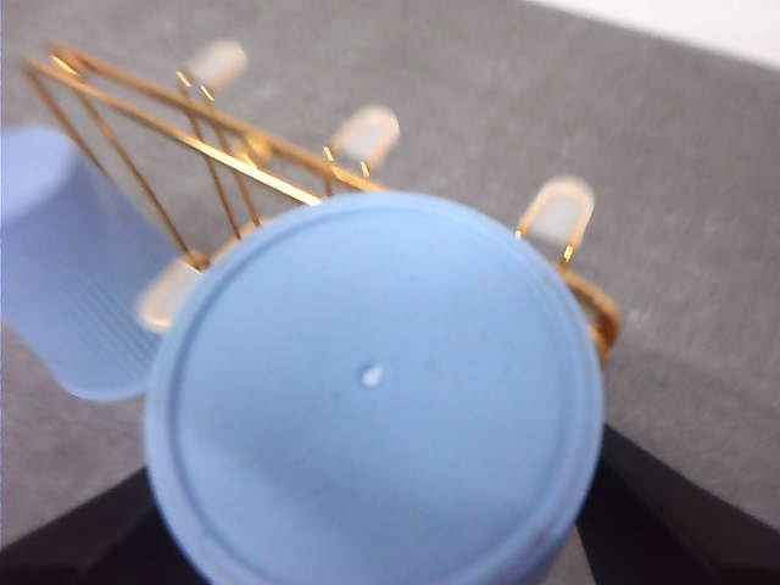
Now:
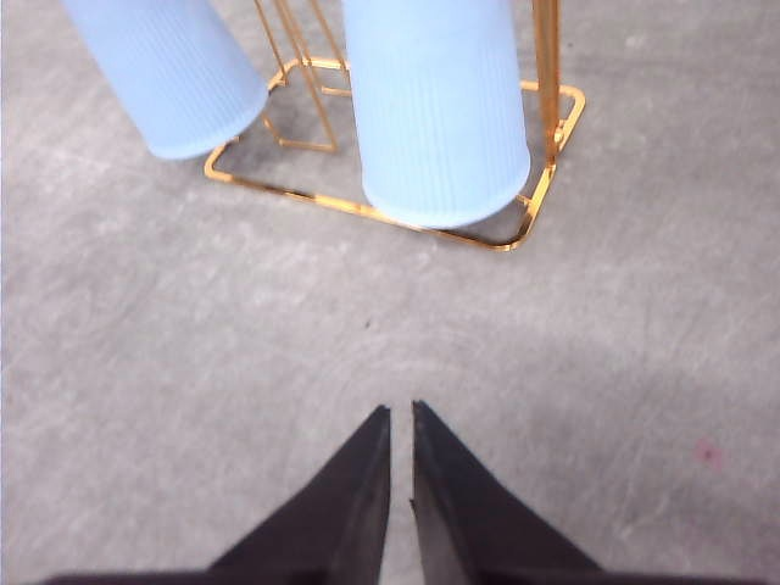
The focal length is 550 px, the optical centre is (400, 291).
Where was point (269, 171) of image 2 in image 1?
hidden
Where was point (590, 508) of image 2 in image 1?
out of view
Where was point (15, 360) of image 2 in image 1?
out of view
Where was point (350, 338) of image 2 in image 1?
out of view
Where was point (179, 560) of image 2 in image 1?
out of view
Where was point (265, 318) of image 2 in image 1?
out of view
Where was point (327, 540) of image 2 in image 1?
on the gripper
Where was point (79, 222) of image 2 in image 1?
out of view
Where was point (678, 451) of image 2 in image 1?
out of view
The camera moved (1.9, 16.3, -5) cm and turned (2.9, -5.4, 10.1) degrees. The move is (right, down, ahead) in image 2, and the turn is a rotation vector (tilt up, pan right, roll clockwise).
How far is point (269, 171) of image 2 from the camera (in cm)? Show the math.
In image 1: hidden, so can't triangulate
Depth: about 36.8 cm
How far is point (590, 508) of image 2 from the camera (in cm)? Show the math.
In image 1: out of view, so can't triangulate
Depth: about 21.2 cm
